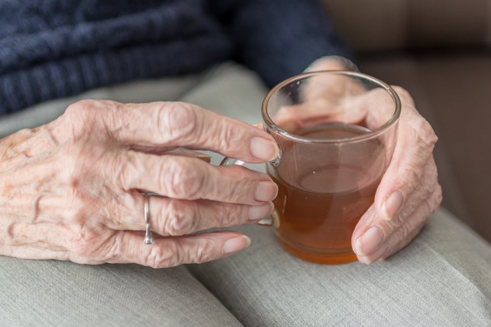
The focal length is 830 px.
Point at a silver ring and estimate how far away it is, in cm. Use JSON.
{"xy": [147, 220], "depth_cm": 42.7}
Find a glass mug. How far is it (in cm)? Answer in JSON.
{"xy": [326, 159], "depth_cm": 43.0}
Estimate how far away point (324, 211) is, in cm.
44.2
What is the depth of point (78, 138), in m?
0.426
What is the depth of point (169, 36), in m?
0.587
